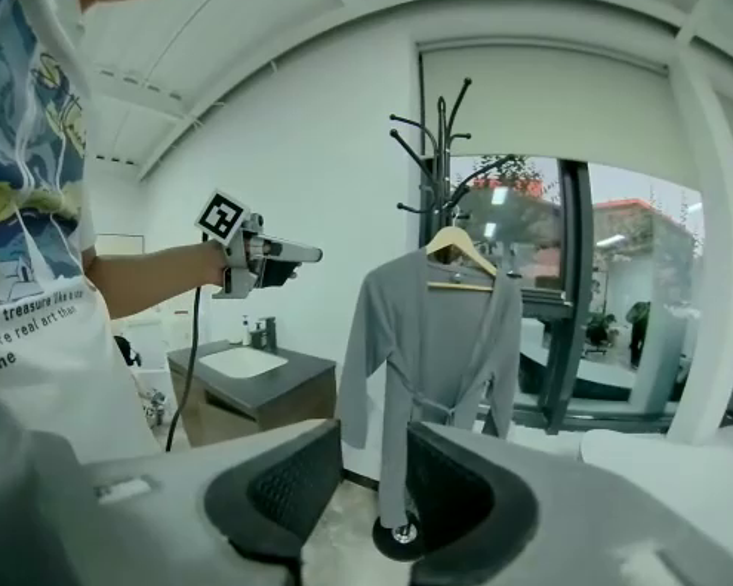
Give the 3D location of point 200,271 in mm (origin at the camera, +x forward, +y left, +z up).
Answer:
(283, 238, 34)

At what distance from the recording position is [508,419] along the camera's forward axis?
56.0 cm

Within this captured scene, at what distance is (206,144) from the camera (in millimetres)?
1484

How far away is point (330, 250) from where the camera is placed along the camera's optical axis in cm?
99.4

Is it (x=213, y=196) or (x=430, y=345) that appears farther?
(x=430, y=345)

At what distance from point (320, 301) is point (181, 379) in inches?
30.42

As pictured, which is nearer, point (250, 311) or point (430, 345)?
point (430, 345)

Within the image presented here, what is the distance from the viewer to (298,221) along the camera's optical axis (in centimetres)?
106.8

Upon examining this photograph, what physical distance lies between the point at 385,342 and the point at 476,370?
276 mm

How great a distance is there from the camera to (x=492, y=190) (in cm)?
95.4

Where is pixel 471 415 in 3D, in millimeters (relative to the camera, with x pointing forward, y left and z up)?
(568, -312, -360)

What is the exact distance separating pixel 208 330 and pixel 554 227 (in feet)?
7.354

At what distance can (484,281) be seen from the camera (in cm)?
56.3

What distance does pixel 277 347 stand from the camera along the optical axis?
3.767 ft

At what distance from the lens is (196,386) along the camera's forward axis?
2.501ft

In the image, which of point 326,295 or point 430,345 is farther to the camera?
point 326,295

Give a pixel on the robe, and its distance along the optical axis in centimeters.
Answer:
(431, 345), 56.9 centimeters

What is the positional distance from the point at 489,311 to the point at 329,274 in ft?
2.240
